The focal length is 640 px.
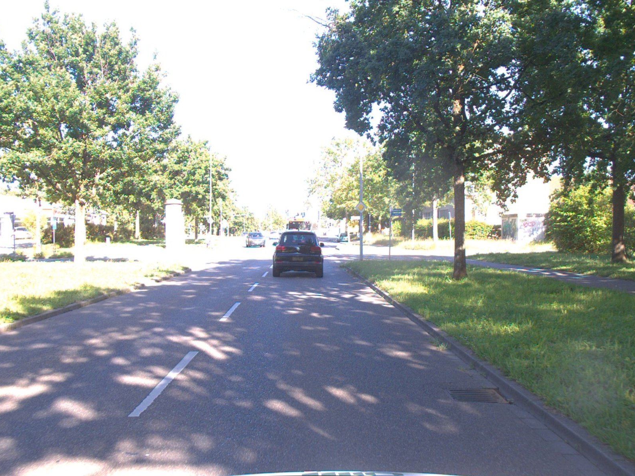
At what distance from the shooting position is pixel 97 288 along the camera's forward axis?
17178 millimetres

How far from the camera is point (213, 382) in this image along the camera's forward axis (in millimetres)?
6792

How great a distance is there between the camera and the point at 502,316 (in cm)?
1020

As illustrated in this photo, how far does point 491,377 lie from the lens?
7.16 metres

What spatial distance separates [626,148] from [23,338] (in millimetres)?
19058

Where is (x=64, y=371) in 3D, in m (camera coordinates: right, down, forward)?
(-2.93, 1.48, 7.44)

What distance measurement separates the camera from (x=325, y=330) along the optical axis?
1039cm

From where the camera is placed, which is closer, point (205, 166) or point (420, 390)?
point (420, 390)

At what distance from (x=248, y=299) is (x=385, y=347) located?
6758mm

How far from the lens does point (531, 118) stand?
65.4 ft

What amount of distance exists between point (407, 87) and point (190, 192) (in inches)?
1900

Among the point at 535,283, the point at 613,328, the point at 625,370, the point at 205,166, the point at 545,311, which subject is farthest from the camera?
the point at 205,166

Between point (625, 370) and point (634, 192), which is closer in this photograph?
point (625, 370)

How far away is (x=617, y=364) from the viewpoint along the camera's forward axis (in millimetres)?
6726

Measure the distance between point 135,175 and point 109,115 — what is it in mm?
2811

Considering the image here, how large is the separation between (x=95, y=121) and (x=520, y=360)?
23508mm

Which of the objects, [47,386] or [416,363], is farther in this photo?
[416,363]

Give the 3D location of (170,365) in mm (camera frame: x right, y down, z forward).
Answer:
(-1746, 1448, 7650)

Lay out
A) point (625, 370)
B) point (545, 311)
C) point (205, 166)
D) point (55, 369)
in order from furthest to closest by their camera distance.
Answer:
1. point (205, 166)
2. point (545, 311)
3. point (55, 369)
4. point (625, 370)

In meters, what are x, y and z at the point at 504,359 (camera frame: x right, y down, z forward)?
(2.10, 1.31, 7.22)

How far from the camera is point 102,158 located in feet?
89.8

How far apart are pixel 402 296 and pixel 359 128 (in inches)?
182

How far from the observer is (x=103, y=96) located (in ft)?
86.9
